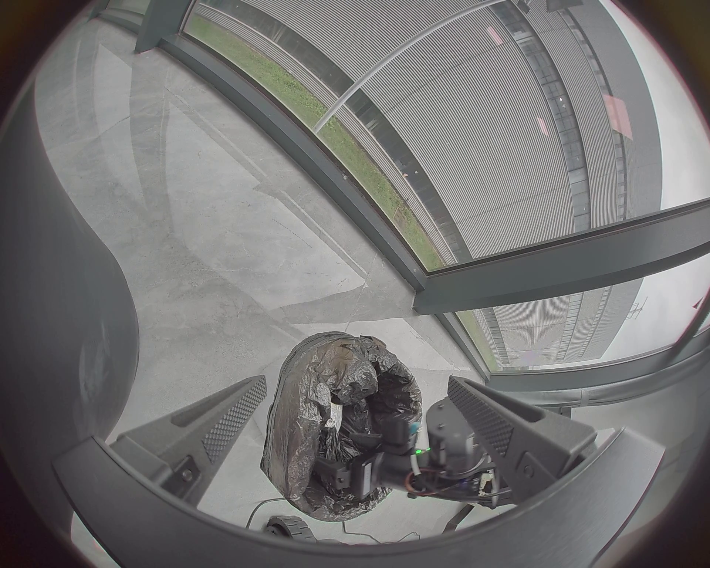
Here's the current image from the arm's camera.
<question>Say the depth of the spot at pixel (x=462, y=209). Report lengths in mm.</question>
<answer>506 millimeters.</answer>
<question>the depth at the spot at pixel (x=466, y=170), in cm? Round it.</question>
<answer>41 centimeters.</answer>
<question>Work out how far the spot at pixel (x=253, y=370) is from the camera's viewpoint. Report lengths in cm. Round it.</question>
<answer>32 centimeters.</answer>
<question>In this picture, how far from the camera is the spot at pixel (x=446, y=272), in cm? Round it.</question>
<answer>72 centimeters.</answer>
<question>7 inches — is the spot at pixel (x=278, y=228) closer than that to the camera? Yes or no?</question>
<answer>No.</answer>
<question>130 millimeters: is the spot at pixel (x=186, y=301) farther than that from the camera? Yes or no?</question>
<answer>Yes.</answer>
